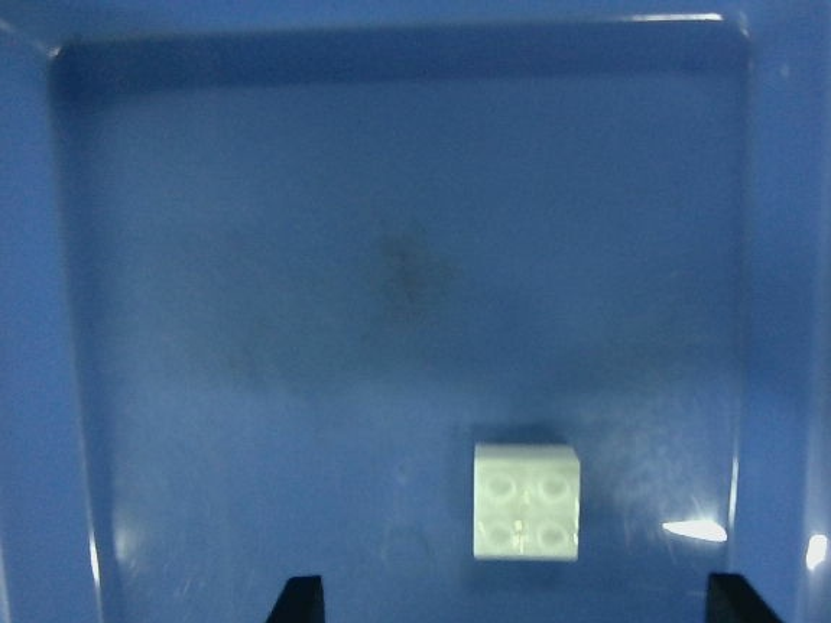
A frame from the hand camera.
Ignore everything else; how wide is the white block at 528,484?

roughly 0.030 m

